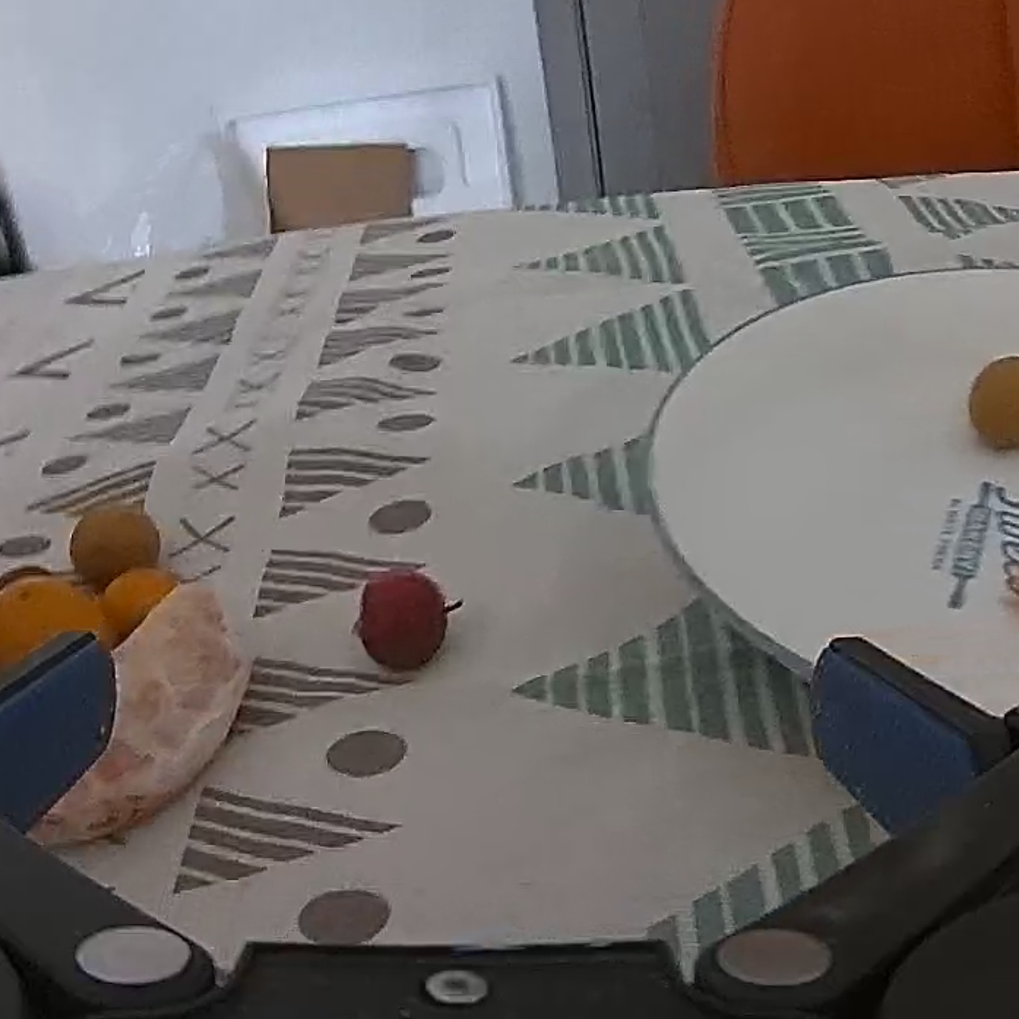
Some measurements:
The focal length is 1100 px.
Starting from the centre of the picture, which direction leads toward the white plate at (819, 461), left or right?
Right
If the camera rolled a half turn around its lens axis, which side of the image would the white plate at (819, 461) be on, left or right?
Left
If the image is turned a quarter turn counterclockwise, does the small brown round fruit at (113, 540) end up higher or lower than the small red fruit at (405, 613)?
Lower
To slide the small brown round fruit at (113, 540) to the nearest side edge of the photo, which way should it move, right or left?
Left
